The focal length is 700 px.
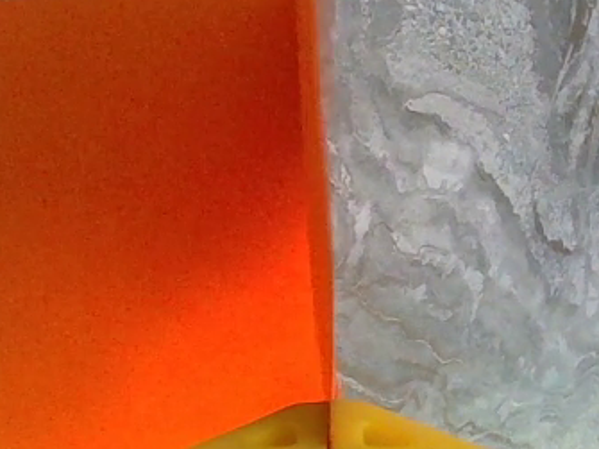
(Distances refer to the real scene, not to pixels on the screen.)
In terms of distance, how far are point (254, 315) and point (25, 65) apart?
0.065 m

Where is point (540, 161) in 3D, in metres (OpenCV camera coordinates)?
(0.083, -0.022, 0.239)

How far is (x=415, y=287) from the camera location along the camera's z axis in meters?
0.205

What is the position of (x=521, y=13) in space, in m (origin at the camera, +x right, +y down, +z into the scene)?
(0.069, -0.066, 0.214)

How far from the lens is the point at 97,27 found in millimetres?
115

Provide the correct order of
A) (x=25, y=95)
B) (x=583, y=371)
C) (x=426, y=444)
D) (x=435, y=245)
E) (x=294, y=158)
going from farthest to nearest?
(x=583, y=371) > (x=435, y=245) > (x=294, y=158) > (x=25, y=95) > (x=426, y=444)

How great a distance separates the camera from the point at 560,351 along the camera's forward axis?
0.910 feet

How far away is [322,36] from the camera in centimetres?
16.0

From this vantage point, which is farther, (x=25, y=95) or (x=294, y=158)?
(x=294, y=158)

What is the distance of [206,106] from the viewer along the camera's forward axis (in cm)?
12.7

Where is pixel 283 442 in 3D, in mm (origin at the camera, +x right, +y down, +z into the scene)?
(-2, 24, 81)

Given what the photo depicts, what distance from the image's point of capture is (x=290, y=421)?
0.277 ft

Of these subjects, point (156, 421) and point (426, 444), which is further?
point (156, 421)

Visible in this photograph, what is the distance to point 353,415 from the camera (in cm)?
8.4

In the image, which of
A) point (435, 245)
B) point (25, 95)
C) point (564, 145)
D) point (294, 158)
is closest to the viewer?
point (25, 95)

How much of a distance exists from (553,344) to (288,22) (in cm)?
19.1

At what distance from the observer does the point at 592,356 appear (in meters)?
0.301

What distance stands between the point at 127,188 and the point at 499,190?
0.455ft

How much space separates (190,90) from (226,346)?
0.052m

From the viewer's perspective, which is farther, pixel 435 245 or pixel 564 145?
pixel 564 145

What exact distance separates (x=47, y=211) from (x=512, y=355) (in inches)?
7.26

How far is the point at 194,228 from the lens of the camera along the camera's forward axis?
13.3cm
